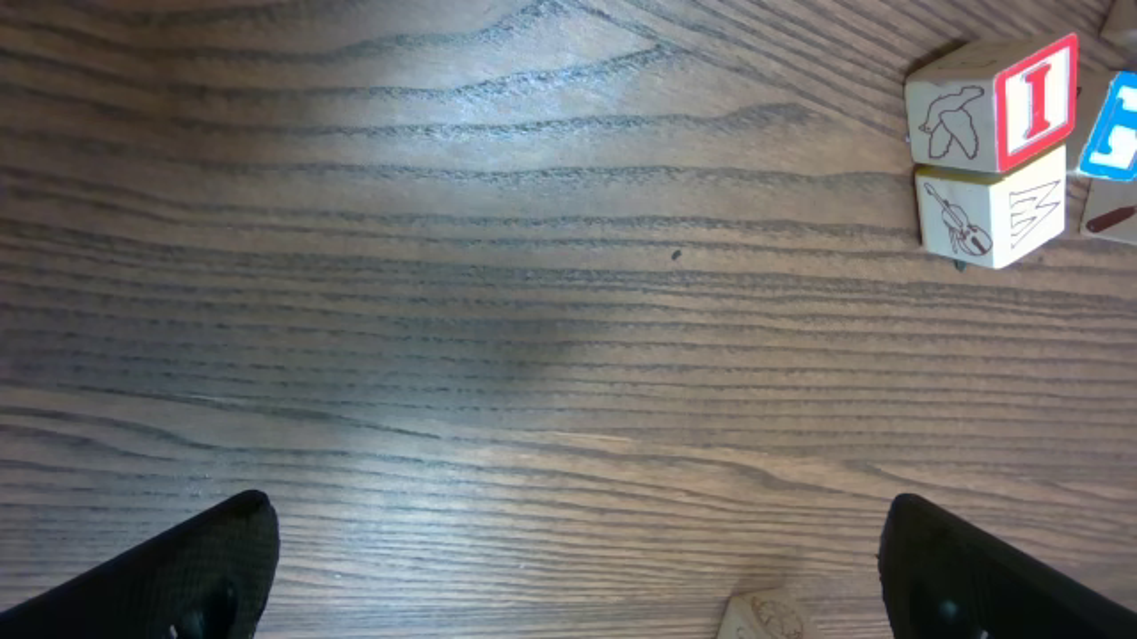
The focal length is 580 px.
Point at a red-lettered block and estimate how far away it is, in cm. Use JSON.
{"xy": [992, 96], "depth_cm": 15.9}
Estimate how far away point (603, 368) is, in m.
0.19
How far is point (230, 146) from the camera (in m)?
0.13
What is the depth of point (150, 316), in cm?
14.0
